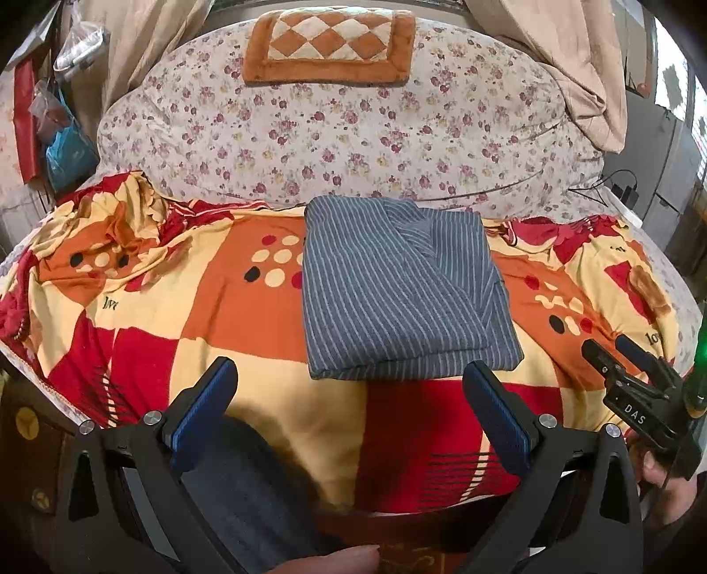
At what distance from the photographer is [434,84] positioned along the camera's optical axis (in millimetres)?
499

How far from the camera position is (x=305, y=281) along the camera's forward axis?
324 mm

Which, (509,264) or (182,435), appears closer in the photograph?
(182,435)

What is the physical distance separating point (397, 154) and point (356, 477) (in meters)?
0.60

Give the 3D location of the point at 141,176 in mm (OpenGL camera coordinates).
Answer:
(-551, 297, -514)

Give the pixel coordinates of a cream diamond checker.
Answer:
(329,44)

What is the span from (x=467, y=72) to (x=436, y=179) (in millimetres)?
321

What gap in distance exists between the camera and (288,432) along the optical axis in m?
0.23

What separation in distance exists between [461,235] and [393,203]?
0.368 feet

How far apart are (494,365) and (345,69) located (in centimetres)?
65.1

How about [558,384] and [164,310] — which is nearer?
[558,384]

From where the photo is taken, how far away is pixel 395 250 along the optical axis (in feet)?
1.11

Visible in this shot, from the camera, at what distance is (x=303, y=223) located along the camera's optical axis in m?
0.51

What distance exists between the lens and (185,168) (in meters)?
0.54

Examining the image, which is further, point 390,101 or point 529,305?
point 390,101

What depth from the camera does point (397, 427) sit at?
23.6cm

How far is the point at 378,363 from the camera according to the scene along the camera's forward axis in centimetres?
25.6

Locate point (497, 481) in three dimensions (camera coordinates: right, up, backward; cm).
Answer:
(15.1, -19.8, -19.5)
